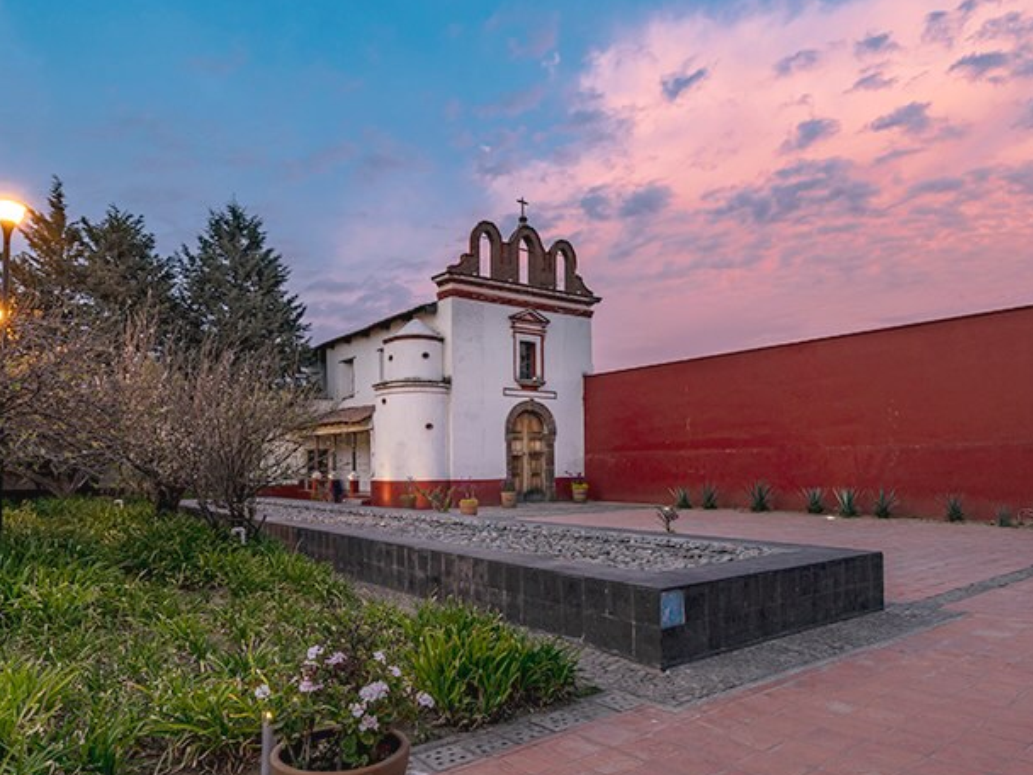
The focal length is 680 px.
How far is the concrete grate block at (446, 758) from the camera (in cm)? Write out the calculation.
Opposite edges: (409, 764), (474, 752)
True size ~ 34.3 cm
Size in the image = sqrt((474 - 409)**2 + (764 - 752)**2) = 66 px
Depth = focal length * true size / size in the image = 680 * 34.3 / 66 = 353.4 cm
